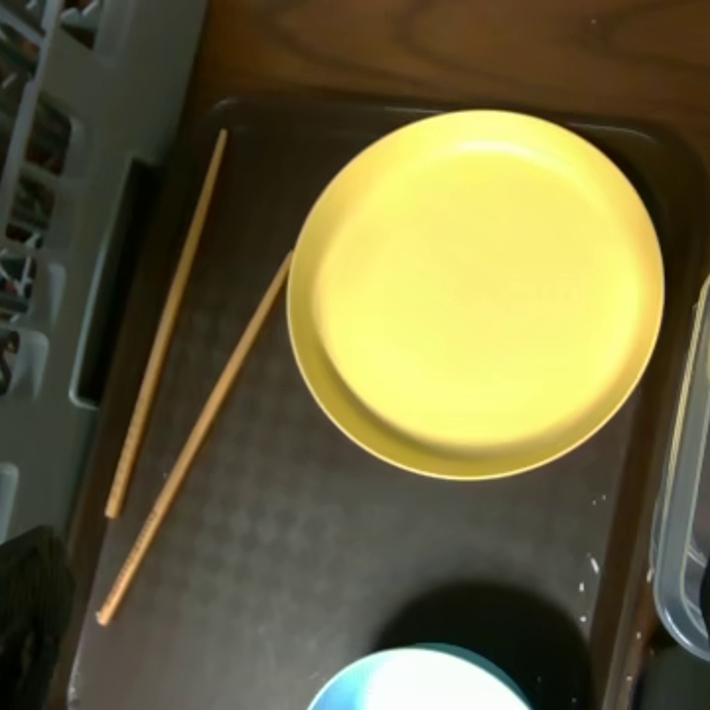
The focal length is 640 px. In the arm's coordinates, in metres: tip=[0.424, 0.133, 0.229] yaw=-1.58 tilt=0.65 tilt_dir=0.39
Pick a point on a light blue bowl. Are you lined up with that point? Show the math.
Light blue bowl: pixel (430, 677)
Where the gripper would land if lowered vertically: (514, 499)
Offset right in the picture: about -0.039 m
Offset up in the picture: about -0.082 m
Picture right, in the arm's axes = (cos(yaw), sin(yaw)) = (cos(-1.58), sin(-1.58)) = (-0.009, -1.000)
Picture up, in the arm's axes = (-sin(yaw), cos(yaw)) = (1.000, -0.009)
Move = offset right * picture right + offset up * picture up = -0.039 * (-0.009, -1.000) + (-0.082) * (1.000, -0.009) = (-0.082, 0.040) m
Target = tip + move = (0.424, 0.133) + (-0.082, 0.040) = (0.342, 0.173) m
Length of the move = sqrt((-0.082)^2 + 0.040^2) = 0.091 m
Lined up (within 0.02 m)? 0.091 >= 0.02, so no
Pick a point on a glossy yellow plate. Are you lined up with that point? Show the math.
Glossy yellow plate: pixel (478, 283)
Where the gripper would land if lowered vertically: (514, 499)
Offset right in the picture: about -0.016 m
Offset up in the picture: about 0.111 m
Picture right, in the arm's axes = (cos(yaw), sin(yaw)) = (cos(-1.58), sin(-1.58)) = (-0.009, -1.000)
Picture up, in the arm's axes = (-sin(yaw), cos(yaw)) = (1.000, -0.009)
Move = offset right * picture right + offset up * picture up = -0.016 * (-0.009, -1.000) + 0.111 * (1.000, -0.009) = (0.111, 0.015) m
Target = tip + move = (0.424, 0.133) + (0.111, 0.015) = (0.535, 0.148) m
Length of the move = sqrt(0.111^2 + 0.015^2) = 0.112 m
Lined up (within 0.02 m)? 0.112 >= 0.02, so no
